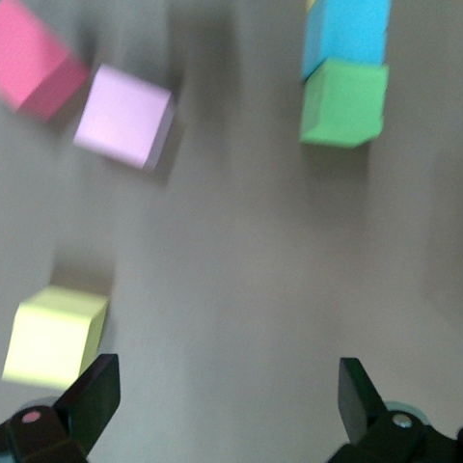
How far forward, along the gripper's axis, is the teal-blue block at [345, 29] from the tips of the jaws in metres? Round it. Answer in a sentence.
Looking down the gripper's axis, the fingertips are behind the teal-blue block at [345, 29] by 0.18 metres.
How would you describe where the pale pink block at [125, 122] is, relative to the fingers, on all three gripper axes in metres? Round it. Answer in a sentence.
In the end effector's own frame, reaching the pale pink block at [125, 122] takes a move of 0.09 metres left, 0.14 metres up and 0.15 metres forward.
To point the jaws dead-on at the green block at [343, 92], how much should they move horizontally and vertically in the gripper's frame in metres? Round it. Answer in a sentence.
The planar move that aligns the end effector with the green block at [343, 92] is 0.09 metres right and 0.17 metres up.
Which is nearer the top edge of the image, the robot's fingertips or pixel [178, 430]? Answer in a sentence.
The robot's fingertips are nearer the top of the image than pixel [178, 430].
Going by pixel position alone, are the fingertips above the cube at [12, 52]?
No.
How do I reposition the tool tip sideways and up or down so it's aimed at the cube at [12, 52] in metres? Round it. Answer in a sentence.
The in-plane displacement between the gripper axis and the cube at [12, 52] amounts to 0.18 metres left and 0.20 metres up.
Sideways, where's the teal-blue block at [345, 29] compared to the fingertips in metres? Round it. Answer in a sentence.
To be in line with the teal-blue block at [345, 29], the fingertips should slide 0.09 metres right.
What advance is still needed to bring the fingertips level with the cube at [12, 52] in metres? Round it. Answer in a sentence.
Along the gripper's pointing direction, the cube at [12, 52] lies ahead of the fingertips by 0.15 metres.
